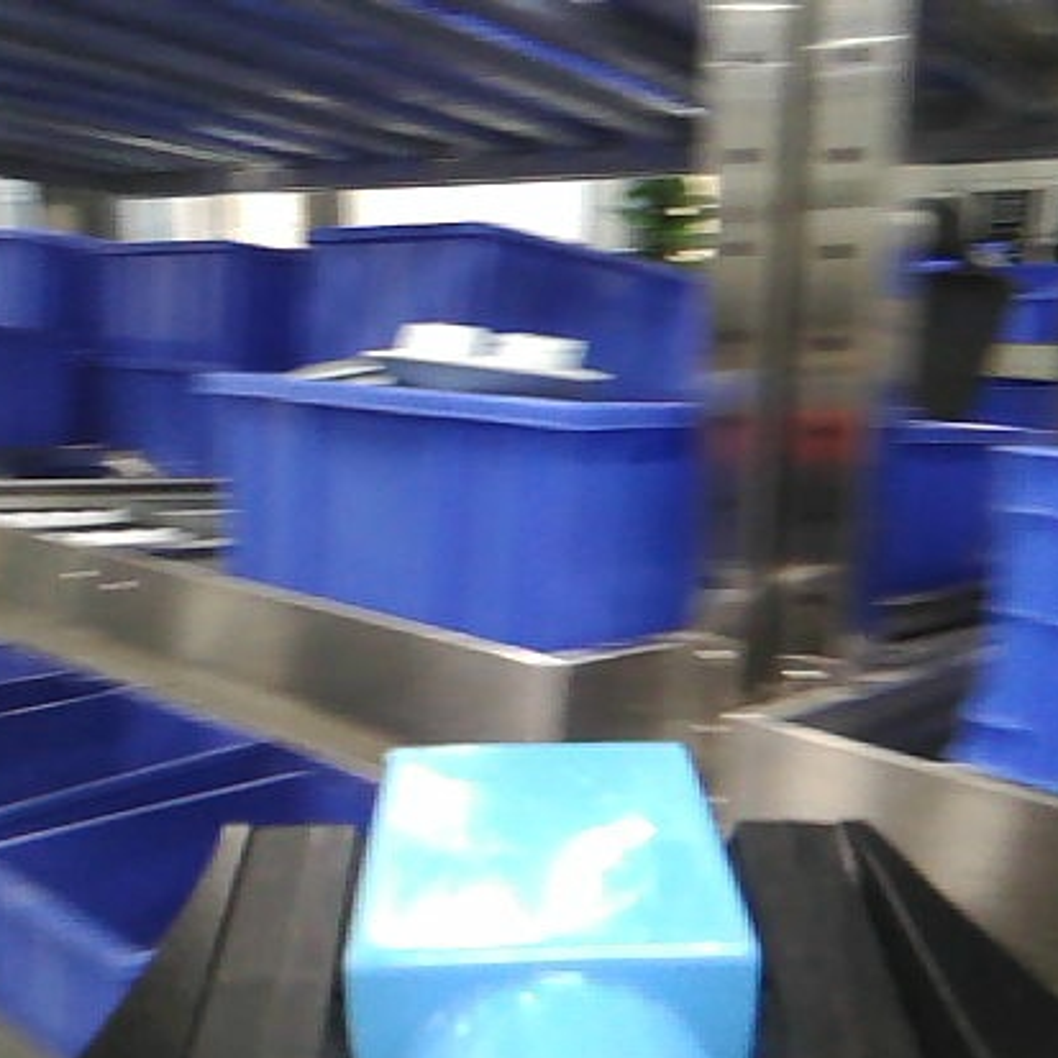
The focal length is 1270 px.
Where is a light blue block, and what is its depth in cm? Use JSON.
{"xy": [546, 910], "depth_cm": 10.0}
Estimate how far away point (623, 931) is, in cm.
9.8
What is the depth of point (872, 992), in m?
0.10
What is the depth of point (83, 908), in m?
1.38
